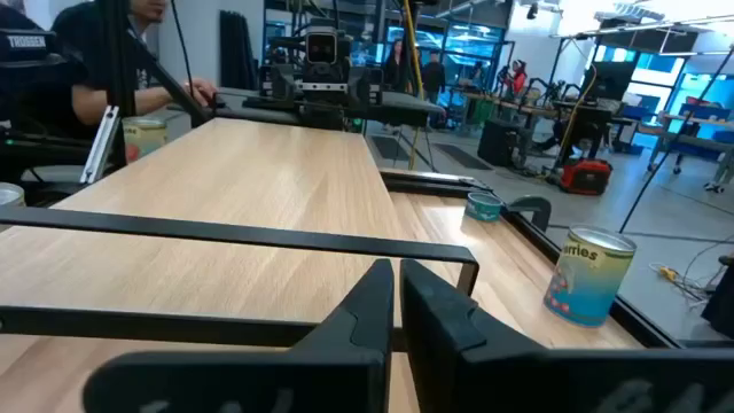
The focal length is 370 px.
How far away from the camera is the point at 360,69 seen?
0.553 meters

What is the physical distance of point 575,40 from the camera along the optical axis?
182.87 inches

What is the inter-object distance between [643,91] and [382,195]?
230.02 inches

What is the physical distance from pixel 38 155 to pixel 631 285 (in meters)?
3.026

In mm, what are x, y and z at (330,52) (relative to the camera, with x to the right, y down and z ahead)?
(-49, -232, 550)

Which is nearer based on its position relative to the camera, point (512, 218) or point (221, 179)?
point (221, 179)

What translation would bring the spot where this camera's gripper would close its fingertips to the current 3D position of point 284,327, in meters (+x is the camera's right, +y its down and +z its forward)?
(-0.040, 0.025, 0.029)

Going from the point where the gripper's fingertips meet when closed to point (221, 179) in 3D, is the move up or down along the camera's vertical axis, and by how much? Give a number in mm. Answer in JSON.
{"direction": "up", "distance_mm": 40}

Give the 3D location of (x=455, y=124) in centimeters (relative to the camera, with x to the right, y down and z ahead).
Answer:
(131.8, -121.6, 536.4)

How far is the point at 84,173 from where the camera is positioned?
60.8cm

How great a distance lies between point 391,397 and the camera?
289 mm

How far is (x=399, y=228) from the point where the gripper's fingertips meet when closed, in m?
0.130

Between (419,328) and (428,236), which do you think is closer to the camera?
(419,328)

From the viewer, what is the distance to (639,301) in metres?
2.276

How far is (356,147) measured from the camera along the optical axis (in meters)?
0.434

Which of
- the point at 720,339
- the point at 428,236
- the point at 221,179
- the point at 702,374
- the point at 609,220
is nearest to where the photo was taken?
the point at 702,374

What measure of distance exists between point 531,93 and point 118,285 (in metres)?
5.300

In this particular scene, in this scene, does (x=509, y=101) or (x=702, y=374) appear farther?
(x=509, y=101)

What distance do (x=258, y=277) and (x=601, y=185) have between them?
16.928ft

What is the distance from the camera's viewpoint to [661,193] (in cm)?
488.0

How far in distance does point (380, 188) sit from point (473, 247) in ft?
1.046

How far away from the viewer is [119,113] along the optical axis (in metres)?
0.664

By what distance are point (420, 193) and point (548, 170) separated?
458.1 cm

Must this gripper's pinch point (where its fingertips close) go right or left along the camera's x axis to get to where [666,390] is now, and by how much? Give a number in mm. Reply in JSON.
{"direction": "right", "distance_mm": 19}

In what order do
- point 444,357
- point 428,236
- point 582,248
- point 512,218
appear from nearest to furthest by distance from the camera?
point 444,357 → point 582,248 → point 428,236 → point 512,218

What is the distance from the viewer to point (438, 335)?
6.8 cm

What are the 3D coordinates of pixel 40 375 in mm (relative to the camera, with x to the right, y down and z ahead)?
(-232, 119, 266)
